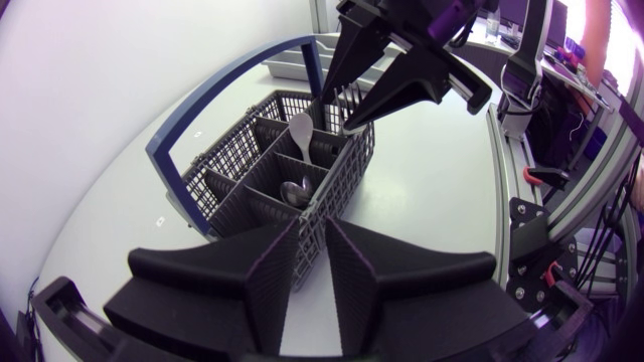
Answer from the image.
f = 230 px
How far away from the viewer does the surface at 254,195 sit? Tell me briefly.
0.213 m from the camera.
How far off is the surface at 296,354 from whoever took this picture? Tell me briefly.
Looks like 0.186 m.
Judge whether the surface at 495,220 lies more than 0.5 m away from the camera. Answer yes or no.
no
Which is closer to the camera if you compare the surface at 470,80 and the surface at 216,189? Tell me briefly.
That's the surface at 470,80.
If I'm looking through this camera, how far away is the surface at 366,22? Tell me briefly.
The camera is 0.156 m from the surface at 366,22.
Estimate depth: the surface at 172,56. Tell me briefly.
Looks like 0.591 m.
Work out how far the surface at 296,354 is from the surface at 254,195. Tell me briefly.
It comes to 0.185 m.
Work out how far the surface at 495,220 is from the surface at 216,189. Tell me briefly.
~0.388 m
